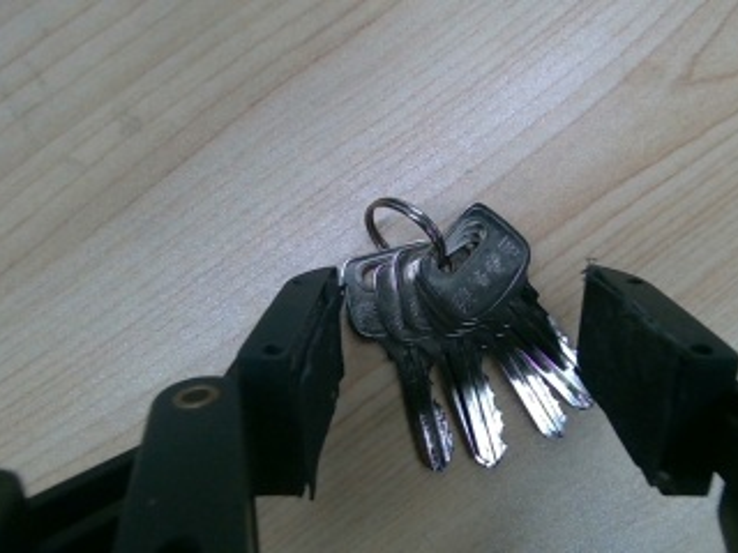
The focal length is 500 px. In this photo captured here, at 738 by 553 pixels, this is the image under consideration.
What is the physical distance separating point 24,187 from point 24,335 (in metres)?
0.035

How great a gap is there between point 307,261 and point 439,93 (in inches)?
2.00

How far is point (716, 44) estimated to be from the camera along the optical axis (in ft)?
0.376

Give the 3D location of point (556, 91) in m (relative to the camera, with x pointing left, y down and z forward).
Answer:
(-0.045, -0.045, 0.116)

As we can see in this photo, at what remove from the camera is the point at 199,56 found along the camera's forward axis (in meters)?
0.123

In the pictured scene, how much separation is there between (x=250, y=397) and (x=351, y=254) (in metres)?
0.053

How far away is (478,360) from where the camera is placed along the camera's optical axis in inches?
4.41

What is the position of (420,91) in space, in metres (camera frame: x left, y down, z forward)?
(-0.013, -0.044, 0.119)

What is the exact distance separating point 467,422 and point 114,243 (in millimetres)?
92

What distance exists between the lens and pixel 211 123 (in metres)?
0.122

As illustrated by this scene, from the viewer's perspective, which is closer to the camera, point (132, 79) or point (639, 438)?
point (639, 438)

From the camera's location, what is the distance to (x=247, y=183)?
12.0 centimetres

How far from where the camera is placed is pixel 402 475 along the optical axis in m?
0.113

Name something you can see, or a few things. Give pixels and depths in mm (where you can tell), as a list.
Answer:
- keys (455, 330): 110 mm
- ring (404, 226)

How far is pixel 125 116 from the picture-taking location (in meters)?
0.123

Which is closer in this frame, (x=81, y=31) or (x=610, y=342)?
(x=610, y=342)

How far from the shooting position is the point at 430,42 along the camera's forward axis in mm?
119

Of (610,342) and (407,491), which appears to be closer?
(610,342)
